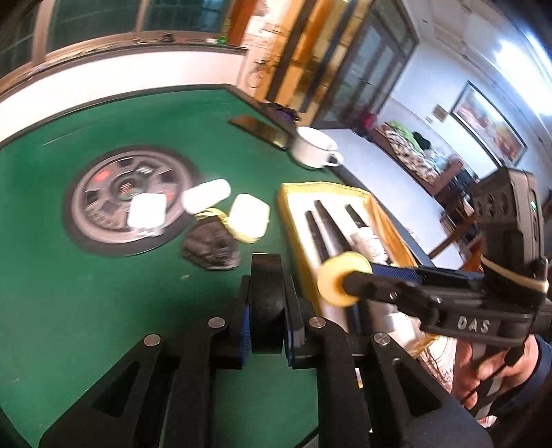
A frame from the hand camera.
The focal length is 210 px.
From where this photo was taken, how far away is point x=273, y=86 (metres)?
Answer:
1.494 metres
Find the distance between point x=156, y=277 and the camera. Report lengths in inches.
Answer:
8.2 inches
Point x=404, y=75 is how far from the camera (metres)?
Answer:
2.814 metres
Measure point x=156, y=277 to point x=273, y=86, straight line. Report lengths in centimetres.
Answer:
179.3 centimetres
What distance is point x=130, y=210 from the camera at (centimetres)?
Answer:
24.4 centimetres
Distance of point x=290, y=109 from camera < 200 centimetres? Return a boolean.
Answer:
True
